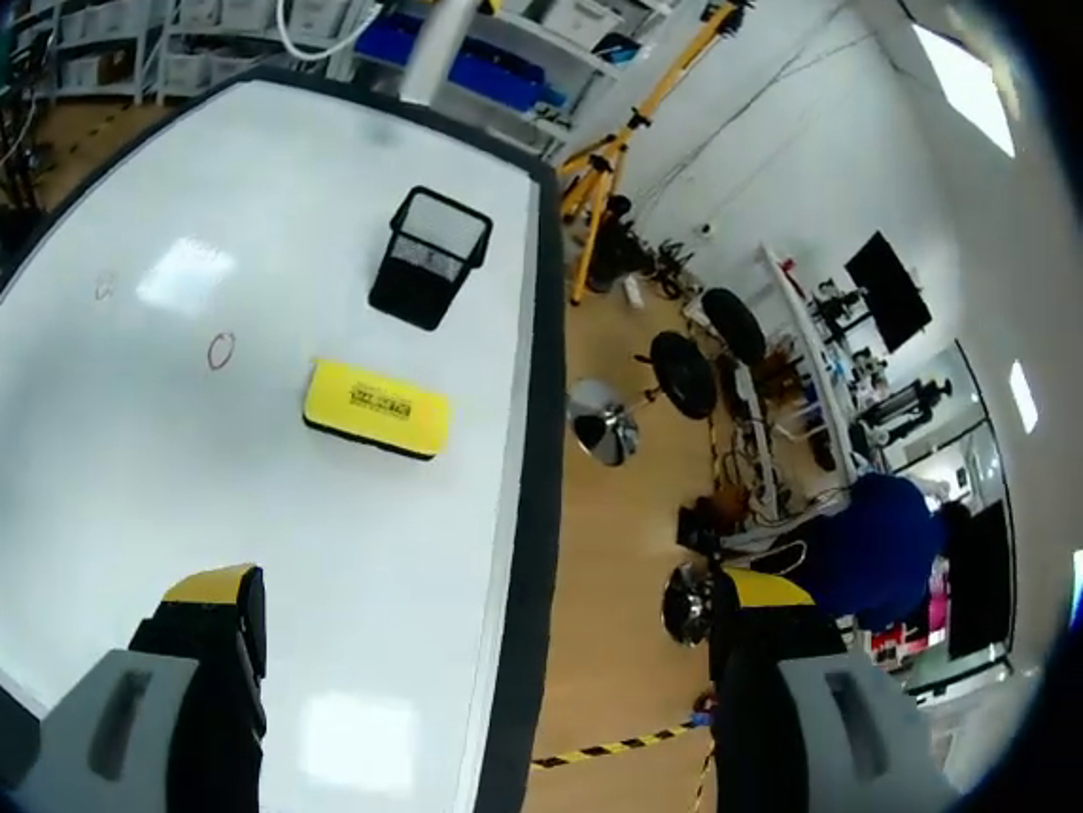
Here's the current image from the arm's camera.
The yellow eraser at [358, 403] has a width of 0.051m.
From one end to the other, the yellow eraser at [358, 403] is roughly 0.109m.
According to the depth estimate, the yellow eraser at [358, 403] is 0.282m from the camera.
